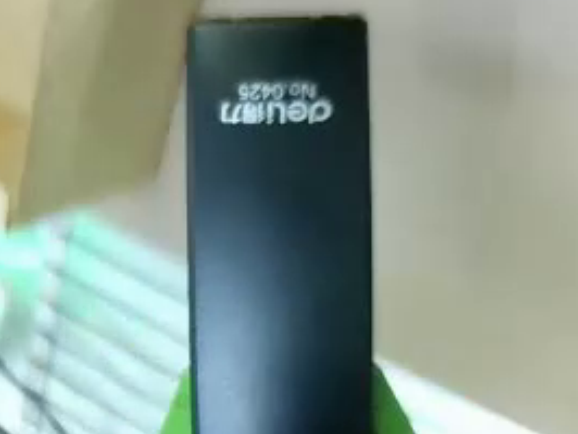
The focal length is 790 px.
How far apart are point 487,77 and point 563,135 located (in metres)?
0.03

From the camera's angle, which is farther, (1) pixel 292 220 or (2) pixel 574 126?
(2) pixel 574 126

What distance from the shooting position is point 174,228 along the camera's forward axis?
326 millimetres

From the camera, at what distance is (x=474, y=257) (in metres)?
0.27

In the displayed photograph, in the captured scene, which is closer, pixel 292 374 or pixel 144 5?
pixel 292 374

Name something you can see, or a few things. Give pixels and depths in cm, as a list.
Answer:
- black Deli stapler [281, 248]: 11.4 cm

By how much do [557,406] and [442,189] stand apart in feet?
0.30

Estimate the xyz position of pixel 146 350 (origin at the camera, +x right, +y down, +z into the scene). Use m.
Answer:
(-0.098, 0.093, 0.536)

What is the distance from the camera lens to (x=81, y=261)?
538mm

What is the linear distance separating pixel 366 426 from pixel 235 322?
0.03m

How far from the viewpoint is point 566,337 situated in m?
0.27

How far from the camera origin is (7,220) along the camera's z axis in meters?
0.25

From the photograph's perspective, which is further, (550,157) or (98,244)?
(98,244)

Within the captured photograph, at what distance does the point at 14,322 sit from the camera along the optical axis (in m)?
0.57

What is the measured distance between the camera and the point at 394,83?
0.888 feet

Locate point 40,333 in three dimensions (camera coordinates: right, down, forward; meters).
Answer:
(-0.186, 0.088, 0.570)

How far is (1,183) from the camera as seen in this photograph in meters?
0.26

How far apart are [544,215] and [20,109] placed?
231 millimetres
